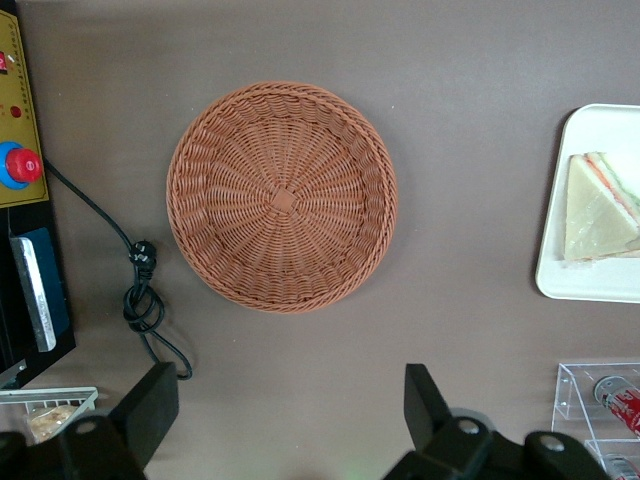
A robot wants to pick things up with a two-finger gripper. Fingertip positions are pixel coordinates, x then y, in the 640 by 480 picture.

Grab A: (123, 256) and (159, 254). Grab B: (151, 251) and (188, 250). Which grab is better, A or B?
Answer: A

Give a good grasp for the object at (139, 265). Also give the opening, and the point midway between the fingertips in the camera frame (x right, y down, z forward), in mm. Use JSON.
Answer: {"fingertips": [[127, 257], [156, 254]], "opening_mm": 43, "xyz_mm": [-256, 15, 547]}

